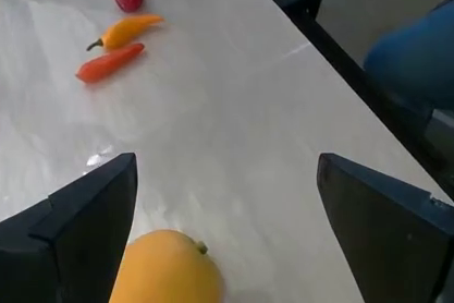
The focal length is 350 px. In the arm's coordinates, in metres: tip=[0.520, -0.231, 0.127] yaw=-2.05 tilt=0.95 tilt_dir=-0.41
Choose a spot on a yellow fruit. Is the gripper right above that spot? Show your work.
Yellow fruit: at (169, 277)
Going straight down, the gripper lands at: (236, 261)
Gap right in the image ≈ -0.032 m
Gap up in the image ≈ -0.017 m
Image right, in the arm's axes = (cos(yaw), sin(yaw)) = (cos(-2.05), sin(-2.05)) = (-0.461, -0.887)
Image up, in the arm's axes = (-sin(yaw), cos(yaw)) = (0.887, -0.461)
Move = gap right * image right + gap up * image up = -0.032 * (-0.461, -0.887) + (-0.017) * (0.887, -0.461) = (0.000, 0.036) m
Goal = tip + move = (0.520, -0.231) + (0.000, 0.036) = (0.520, -0.195) m
Distance to move = sqrt(0.000^2 + 0.036^2) = 0.036 m
Lined up (within 0.02 m)? 0.036 >= 0.02, so no
